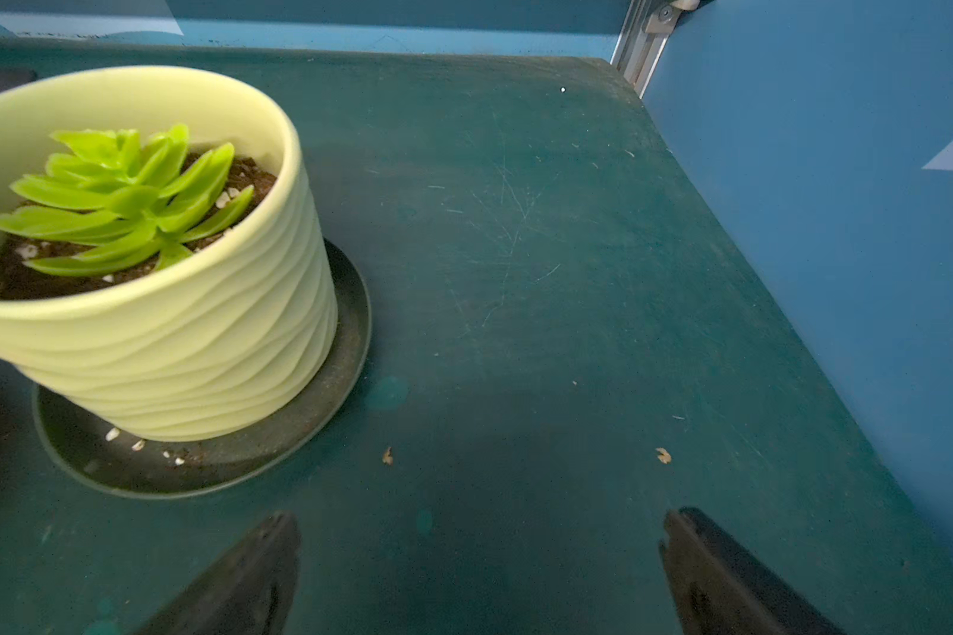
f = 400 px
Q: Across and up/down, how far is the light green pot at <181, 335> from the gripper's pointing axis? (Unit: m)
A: 0.086 meters left; 0.033 meters up
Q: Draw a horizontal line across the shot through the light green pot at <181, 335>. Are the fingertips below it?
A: yes
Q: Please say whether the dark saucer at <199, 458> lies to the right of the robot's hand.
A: no
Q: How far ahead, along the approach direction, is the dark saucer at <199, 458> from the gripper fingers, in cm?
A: 6.1 centimeters
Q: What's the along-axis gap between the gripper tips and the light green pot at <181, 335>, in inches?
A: 1.6 inches
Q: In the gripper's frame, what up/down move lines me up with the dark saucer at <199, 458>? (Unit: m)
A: 0.032 meters down
